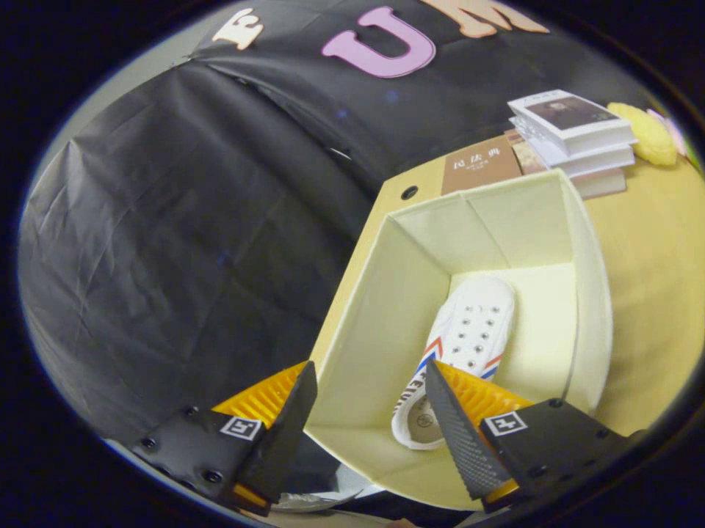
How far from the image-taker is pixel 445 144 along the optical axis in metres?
0.695

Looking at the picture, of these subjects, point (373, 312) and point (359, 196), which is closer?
point (373, 312)

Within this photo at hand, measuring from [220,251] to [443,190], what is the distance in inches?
24.92

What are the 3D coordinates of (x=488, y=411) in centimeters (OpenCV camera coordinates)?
(5.7, 7.3, 7.2)

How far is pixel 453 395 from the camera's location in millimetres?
92

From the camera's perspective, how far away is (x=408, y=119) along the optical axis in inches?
26.10

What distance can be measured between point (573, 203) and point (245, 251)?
29.97 inches

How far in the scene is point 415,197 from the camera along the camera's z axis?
1.892ft

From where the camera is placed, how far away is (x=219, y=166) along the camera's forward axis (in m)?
0.652

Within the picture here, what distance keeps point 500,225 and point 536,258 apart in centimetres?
8.2

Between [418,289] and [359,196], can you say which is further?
[359,196]

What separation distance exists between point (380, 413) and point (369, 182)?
93.6 cm

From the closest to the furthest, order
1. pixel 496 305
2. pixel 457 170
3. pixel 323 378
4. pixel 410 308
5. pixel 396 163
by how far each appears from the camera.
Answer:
pixel 323 378 < pixel 496 305 < pixel 410 308 < pixel 457 170 < pixel 396 163

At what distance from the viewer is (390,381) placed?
0.768ft

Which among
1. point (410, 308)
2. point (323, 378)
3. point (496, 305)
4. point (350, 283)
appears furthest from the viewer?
point (350, 283)

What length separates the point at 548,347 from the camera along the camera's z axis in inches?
7.25

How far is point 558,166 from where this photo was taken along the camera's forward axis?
0.220 meters

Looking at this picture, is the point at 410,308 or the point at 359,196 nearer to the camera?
the point at 410,308

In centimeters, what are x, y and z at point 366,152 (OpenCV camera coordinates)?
(4.2, -49.3, 83.2)

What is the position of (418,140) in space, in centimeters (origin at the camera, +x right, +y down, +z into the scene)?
(21.8, -50.3, 72.1)

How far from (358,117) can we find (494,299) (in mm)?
818

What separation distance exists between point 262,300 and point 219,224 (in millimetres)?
302

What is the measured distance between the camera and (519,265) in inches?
10.03
